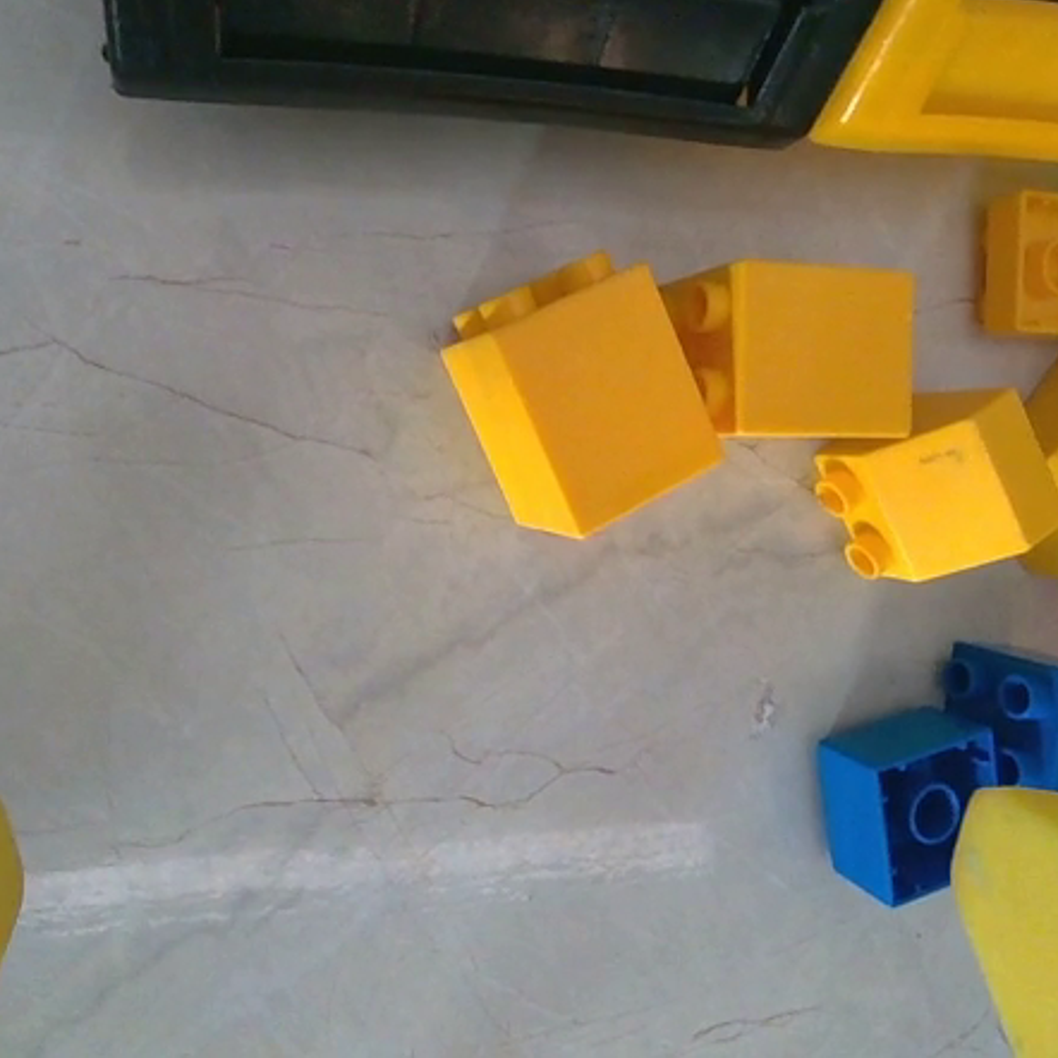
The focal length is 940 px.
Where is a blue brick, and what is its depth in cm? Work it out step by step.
Position in the image: (903, 776)
Edge pixels: (901, 713), (921, 894)
Span in pixels = sqrt((921 - 901)^2 + (894 - 713)^2) = 182 px
True span ≈ 3.8 cm
Depth = focal length * true span / span in pixels = 940 * 3.8 / 182 = 19.6 cm
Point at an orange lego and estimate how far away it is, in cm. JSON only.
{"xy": [1056, 250], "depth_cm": 21.7}
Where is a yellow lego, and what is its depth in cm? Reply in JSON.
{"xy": [939, 501], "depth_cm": 19.2}
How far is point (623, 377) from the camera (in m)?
0.16
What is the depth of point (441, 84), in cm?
14.9
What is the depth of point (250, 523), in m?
0.17
